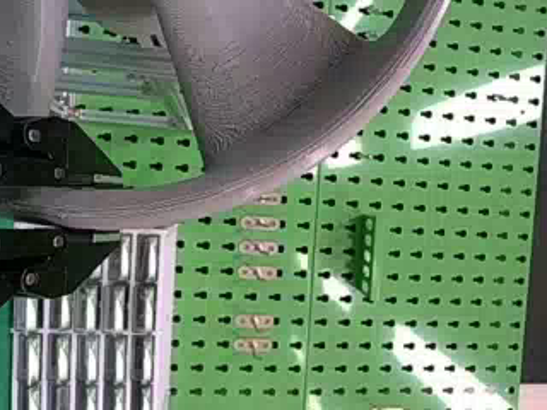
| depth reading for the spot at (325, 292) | 76.6 centimetres |
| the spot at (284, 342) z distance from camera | 75.7 centimetres |
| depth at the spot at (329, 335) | 77.0 centimetres |
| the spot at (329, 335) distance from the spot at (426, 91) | 55.9 centimetres |
